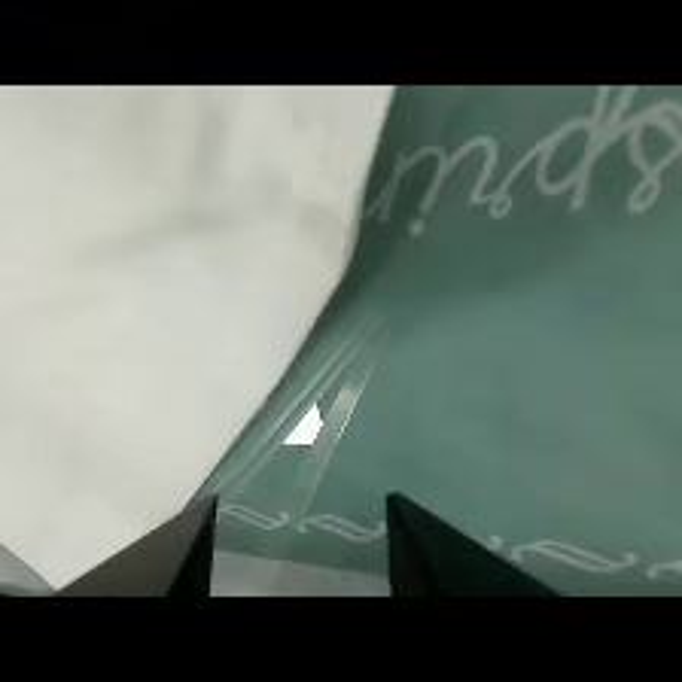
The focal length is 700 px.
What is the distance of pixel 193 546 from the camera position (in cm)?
16.1

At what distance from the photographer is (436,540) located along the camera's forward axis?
160 millimetres

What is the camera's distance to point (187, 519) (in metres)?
0.172
